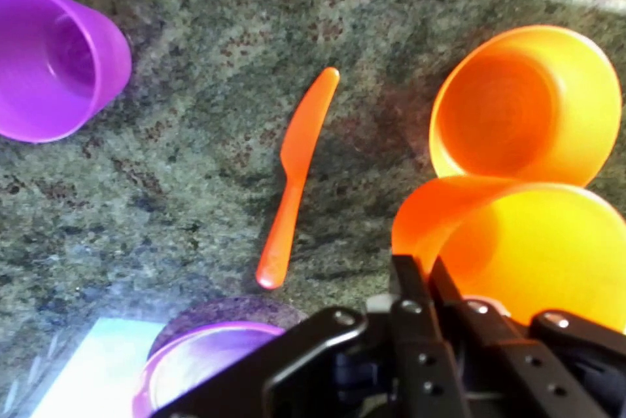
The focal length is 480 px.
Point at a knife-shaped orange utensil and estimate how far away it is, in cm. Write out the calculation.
Position in the image: (311, 113)
Opposite edges: (263, 286), (321, 72)
Size in pixels = sqrt((321 - 263)**2 + (286 - 72)**2) = 222 px
True size ~ 16.7 cm
Depth = focal length * true size / size in pixels = 480 * 16.7 / 222 = 36.1 cm
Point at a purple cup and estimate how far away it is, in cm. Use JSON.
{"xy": [34, 57], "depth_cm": 29.9}
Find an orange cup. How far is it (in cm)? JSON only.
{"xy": [525, 113], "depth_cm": 34.1}
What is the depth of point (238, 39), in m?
0.32
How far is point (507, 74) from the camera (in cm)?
33.0
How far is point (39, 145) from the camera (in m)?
0.34
